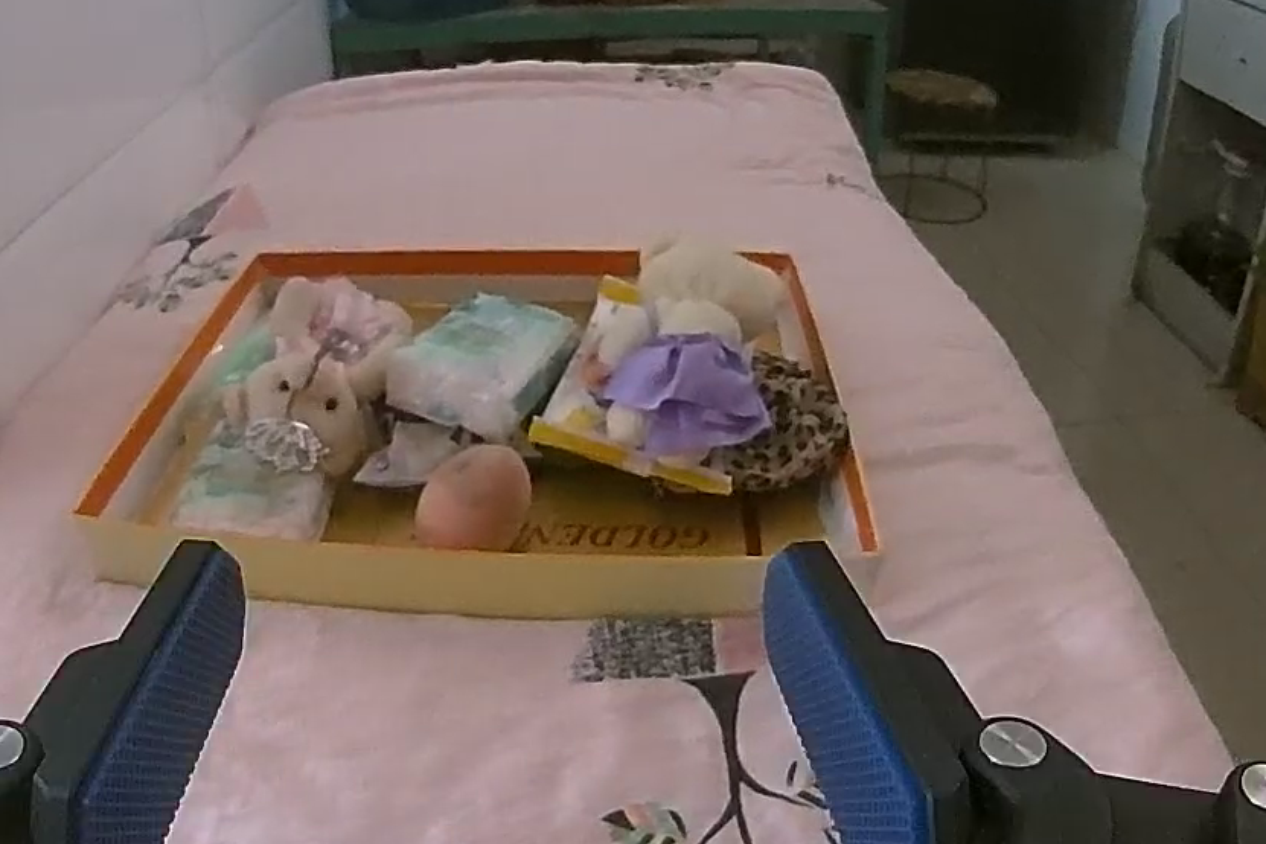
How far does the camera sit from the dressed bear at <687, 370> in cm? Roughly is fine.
34 centimetres
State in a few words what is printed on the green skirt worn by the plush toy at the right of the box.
The skirt is purple, and looks plain.
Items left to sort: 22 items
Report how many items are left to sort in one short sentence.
There are 22 items left to sort.
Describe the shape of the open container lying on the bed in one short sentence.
It is a shallow rectangle.
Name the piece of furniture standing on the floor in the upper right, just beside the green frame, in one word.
Stool
